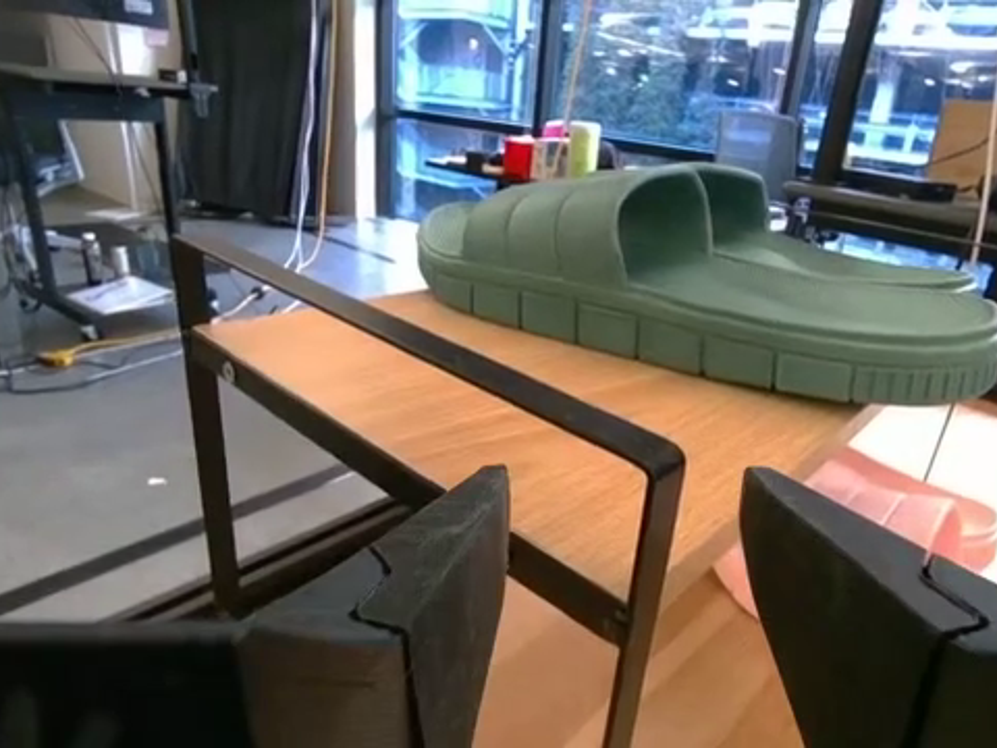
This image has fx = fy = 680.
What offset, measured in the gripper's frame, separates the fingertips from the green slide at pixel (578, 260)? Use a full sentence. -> In gripper coordinates, the offset from the fingertips to the green slide at pixel (578, 260) is 7 millimeters to the left, 15 millimeters up and 133 millimeters forward.
